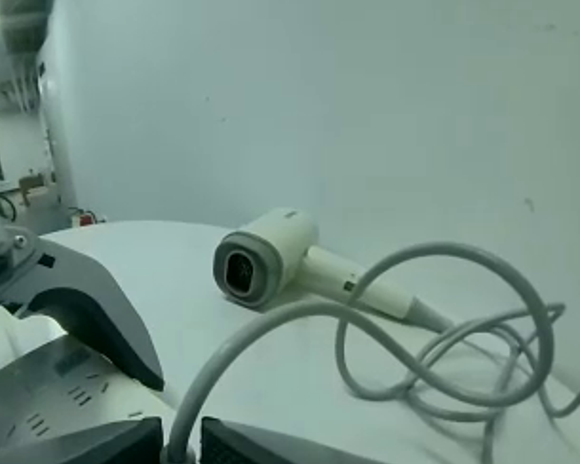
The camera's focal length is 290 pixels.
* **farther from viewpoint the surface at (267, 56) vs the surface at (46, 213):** surface at (46, 213)
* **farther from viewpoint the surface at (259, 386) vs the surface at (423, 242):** surface at (423, 242)
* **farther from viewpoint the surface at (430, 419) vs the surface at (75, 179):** surface at (75, 179)
